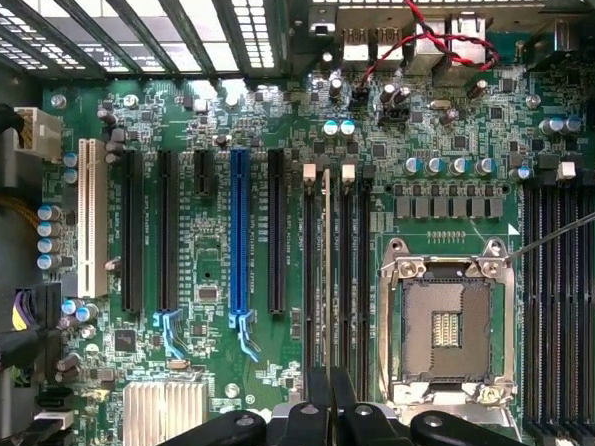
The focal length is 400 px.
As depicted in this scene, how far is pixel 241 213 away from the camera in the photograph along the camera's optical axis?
0.219 m

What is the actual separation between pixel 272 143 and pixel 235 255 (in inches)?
2.63

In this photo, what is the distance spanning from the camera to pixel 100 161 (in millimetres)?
214

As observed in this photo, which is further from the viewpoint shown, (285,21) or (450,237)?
(450,237)

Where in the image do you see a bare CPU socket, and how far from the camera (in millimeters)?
(447, 329), 221 millimeters

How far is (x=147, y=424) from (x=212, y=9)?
8.32 inches

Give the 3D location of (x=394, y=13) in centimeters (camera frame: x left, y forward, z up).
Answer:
(-4.8, 19.5, 10.3)

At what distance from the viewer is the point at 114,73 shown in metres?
0.222

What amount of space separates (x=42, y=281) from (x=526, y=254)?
0.907ft

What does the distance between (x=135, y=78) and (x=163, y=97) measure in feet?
0.063

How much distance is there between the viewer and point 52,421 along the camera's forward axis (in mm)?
210

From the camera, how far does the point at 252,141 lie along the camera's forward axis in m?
0.225

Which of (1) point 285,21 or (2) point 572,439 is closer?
(1) point 285,21

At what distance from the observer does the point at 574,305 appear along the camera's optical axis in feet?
0.712

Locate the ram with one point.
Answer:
[327,259]

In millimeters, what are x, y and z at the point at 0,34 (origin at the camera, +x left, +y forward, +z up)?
(134, 178, 85)

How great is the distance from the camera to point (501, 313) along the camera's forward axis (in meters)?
0.221

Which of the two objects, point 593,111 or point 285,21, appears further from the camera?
point 593,111

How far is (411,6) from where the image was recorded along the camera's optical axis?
0.181 metres
